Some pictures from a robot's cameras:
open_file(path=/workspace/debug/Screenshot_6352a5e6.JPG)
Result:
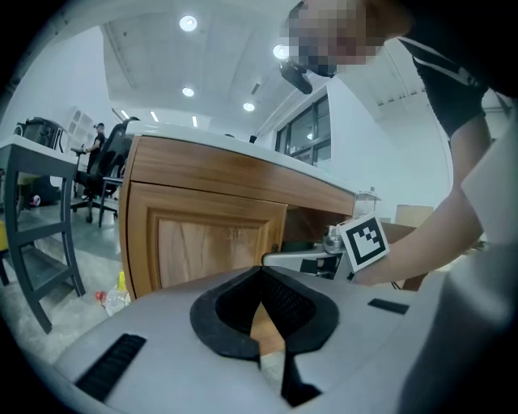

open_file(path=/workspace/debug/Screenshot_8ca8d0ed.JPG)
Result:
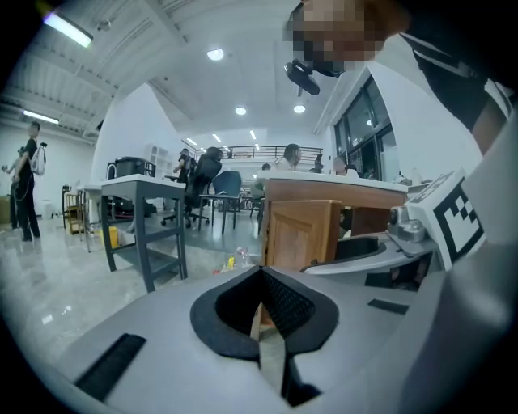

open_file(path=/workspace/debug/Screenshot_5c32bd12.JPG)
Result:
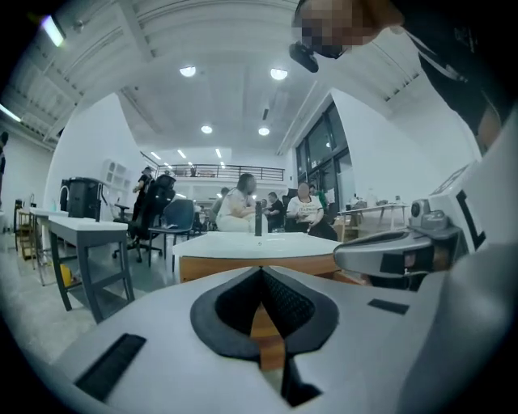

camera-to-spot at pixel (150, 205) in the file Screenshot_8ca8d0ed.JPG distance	69.1 inches.
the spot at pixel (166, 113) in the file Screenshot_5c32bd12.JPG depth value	128.8 inches.
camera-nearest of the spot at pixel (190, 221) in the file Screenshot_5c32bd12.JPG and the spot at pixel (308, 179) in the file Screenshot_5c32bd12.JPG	The spot at pixel (190, 221) in the file Screenshot_5c32bd12.JPG.
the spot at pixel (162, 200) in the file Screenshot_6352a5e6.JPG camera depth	6.0 inches.
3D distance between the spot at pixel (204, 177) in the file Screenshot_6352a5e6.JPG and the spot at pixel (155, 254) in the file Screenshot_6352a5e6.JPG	5.8 inches.
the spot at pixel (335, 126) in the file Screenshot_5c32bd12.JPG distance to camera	123.5 inches.
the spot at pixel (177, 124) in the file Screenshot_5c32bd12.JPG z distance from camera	157.5 inches.
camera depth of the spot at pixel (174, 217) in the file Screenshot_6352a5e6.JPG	6.4 inches.
